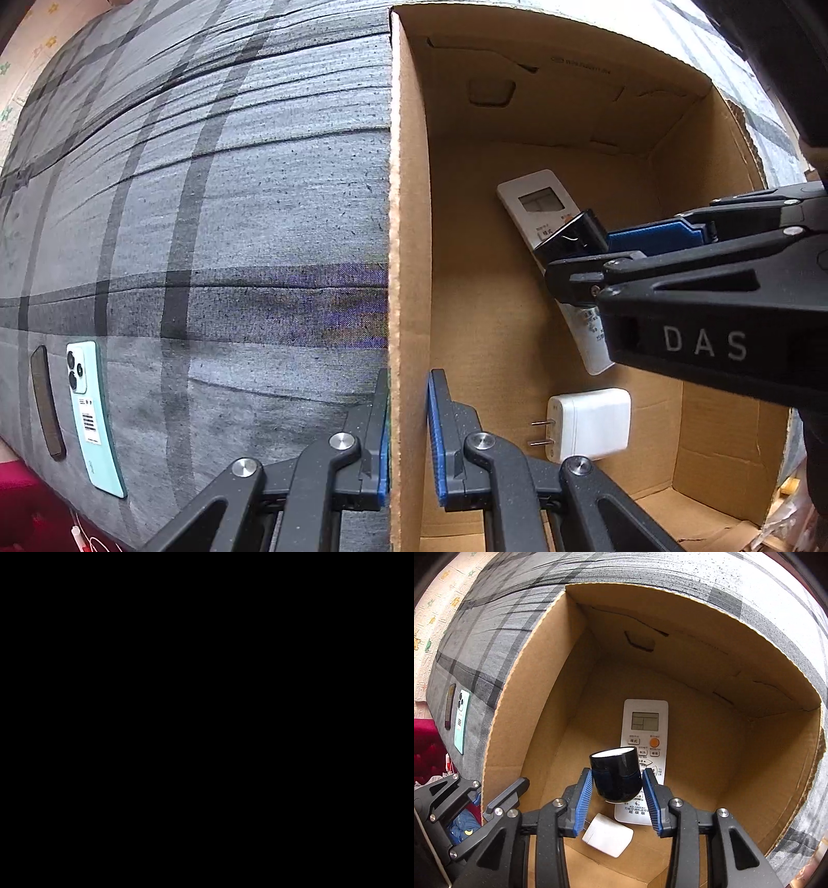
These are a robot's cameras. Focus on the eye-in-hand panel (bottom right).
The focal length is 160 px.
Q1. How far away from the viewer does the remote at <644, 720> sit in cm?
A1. Approximately 16.2 cm

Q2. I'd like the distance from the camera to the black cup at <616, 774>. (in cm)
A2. Approximately 11.1 cm

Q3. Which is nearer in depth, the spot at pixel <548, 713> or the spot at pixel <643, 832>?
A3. The spot at pixel <548, 713>

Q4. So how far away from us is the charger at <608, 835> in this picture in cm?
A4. Approximately 15.4 cm

